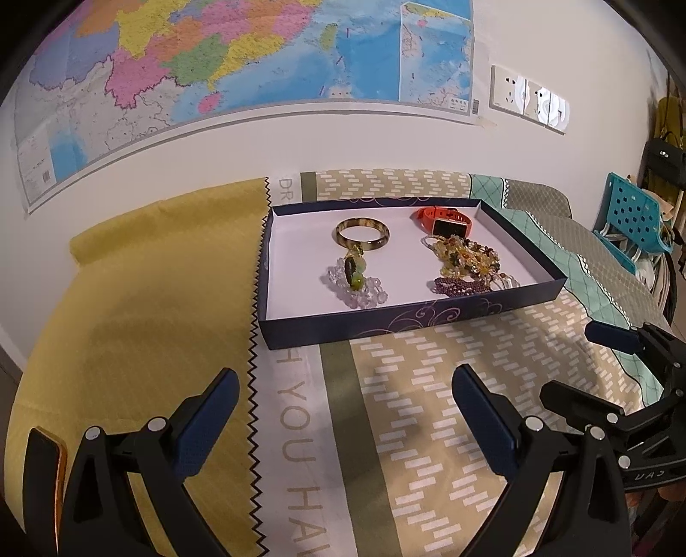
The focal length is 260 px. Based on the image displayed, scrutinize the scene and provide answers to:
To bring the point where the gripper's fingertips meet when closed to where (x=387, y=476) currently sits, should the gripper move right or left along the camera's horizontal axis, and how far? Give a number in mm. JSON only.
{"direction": "right", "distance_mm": 25}

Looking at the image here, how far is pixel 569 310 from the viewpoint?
20.9cm

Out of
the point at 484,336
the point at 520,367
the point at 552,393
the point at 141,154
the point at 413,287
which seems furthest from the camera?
the point at 141,154

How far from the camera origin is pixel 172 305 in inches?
8.64

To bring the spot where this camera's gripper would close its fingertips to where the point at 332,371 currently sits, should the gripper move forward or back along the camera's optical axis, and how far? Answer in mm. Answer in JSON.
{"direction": "forward", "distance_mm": 45}

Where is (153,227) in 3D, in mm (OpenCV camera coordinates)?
(-303, -110, 330)

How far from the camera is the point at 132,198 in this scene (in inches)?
12.31

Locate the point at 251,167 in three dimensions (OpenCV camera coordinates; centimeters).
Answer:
(-13.7, -19.3, 34.3)

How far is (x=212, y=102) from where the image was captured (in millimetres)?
261

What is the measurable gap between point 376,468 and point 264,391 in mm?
87

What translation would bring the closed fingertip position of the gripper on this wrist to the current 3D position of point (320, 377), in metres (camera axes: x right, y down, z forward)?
(-0.015, 0.020, 0.041)

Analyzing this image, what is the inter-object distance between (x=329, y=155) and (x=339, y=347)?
30.1 centimetres

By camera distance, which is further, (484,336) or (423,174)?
(423,174)

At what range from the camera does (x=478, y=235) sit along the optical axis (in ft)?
1.014

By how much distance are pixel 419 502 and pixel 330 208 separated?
0.307 metres

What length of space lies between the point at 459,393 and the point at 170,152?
45.0 cm

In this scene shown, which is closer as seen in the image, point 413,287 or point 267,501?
point 267,501

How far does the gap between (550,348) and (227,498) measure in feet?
0.885

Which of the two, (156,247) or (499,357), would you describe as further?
(156,247)

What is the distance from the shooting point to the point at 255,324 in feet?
0.674

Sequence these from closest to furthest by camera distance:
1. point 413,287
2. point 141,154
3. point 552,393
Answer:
point 552,393 → point 413,287 → point 141,154

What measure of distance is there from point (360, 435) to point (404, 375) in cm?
5.3

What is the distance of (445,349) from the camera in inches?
7.32

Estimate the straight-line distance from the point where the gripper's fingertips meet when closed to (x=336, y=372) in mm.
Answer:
47

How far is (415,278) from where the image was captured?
0.244 m

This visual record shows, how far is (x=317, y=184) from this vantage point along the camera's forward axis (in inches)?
14.20

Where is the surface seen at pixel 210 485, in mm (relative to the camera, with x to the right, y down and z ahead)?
(-78, 111, 110)
